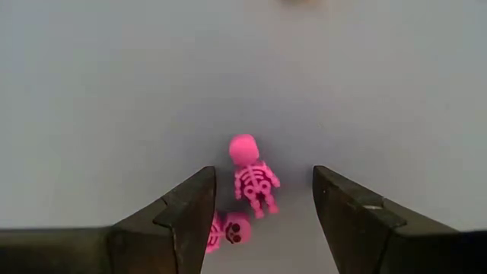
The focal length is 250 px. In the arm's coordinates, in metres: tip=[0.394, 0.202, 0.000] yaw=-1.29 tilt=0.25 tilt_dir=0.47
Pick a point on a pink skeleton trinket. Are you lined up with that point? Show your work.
Pink skeleton trinket: at (256, 179)
Going straight down, the gripper lands at: (265, 178)
Gap right in the image ≈ -0.004 m
Gap up in the image ≈ 0.003 m
Image right, in the arm's axes = (cos(yaw), sin(yaw)) = (cos(-1.29), sin(-1.29)) = (0.277, -0.961)
Image up, in the arm's axes = (-sin(yaw), cos(yaw)) = (0.961, 0.277)
Move = gap right × image right + gap up × image up = -0.004 × (0.277, -0.961) + 0.003 × (0.961, 0.277) = (0.002, 0.005) m
Goal = tip + move = (0.394, 0.202) + (0.002, 0.005) = (0.396, 0.207) m
Length of the move = √(0.002² + 0.005²) = 0.005 m
Lined up (within 0.02 m)? 0.005 < 0.02, so yes
